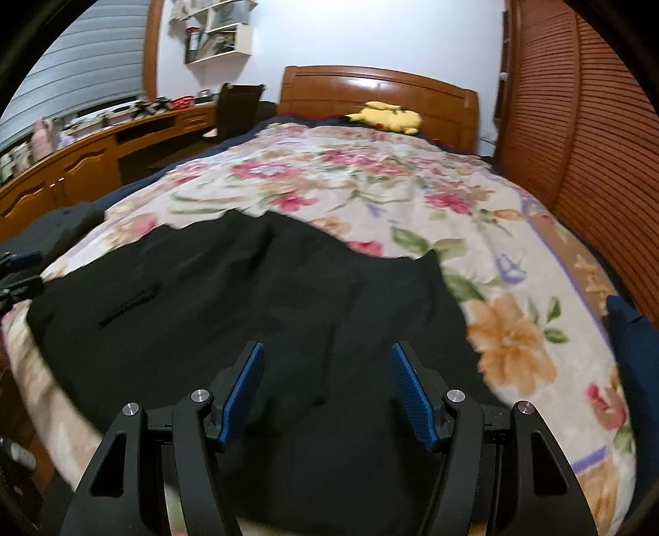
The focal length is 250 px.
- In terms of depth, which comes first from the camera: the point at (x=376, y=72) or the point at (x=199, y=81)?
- Going with the point at (x=376, y=72).
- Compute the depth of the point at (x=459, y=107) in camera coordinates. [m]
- Depth: 1.29 metres.
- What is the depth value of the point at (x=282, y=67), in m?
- 1.41 metres from the camera.
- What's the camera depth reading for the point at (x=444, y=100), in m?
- The camera is 1.30 metres from the point at (x=444, y=100).
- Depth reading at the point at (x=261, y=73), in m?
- Around 1.45 metres.
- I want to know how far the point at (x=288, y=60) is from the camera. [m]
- 1.37 metres or so.
